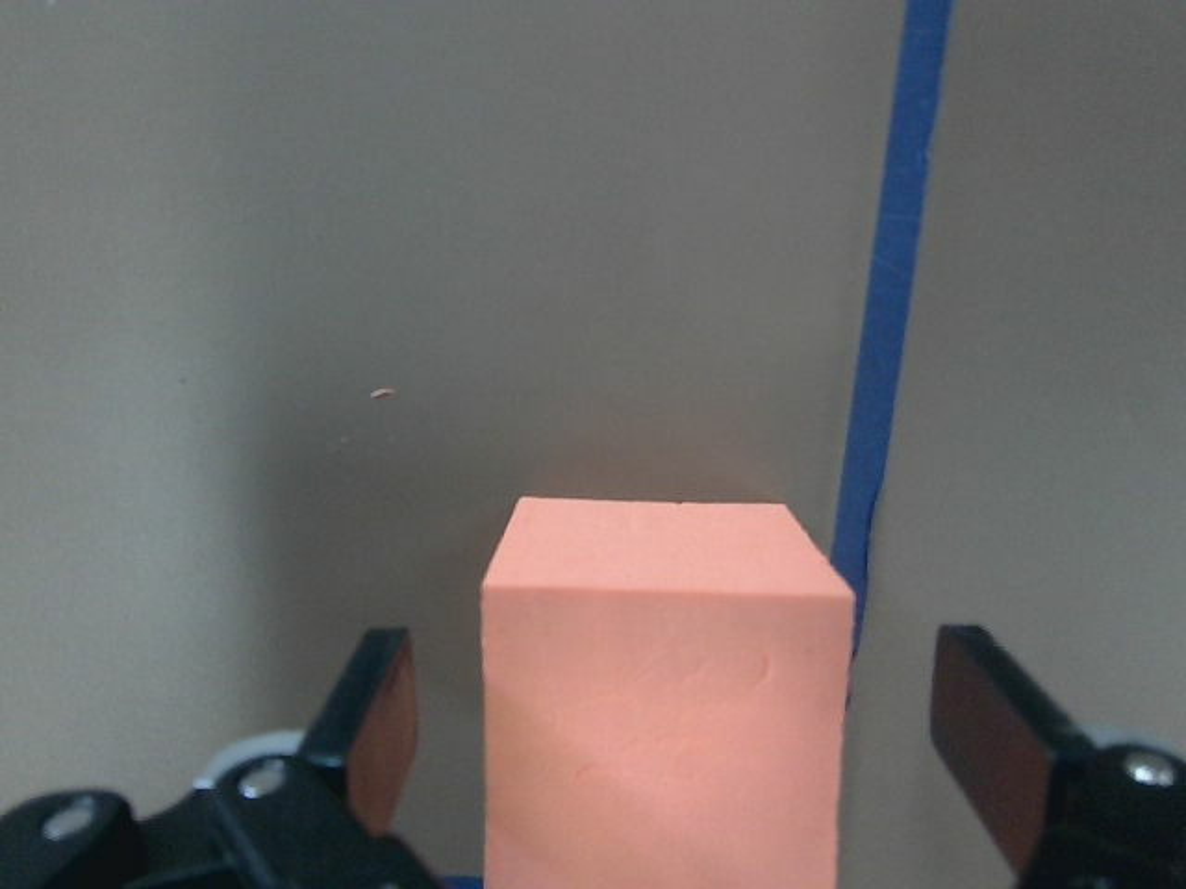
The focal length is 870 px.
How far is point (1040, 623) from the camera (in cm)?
21.0
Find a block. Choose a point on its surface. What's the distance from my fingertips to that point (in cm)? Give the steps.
Where the fingertips would meet: at (670, 652), depth ≈ 15.9 cm
Block: at (669, 639), depth ≈ 14.5 cm
Forward = object depth - fingertip depth = 14.5 - 15.9 = -1.4 cm
Right of the fingertips ≈ -0.1 cm
Down from the fingertips ≈ -0.6 cm
Distance = sqrt(forward^2 + right^2 + down^2) = sqrt((-1.4)^2 + (-0.1)^2 + (-0.6)^2) = 1.5 cm
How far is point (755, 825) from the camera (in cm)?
15.0
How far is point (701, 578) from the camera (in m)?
0.150
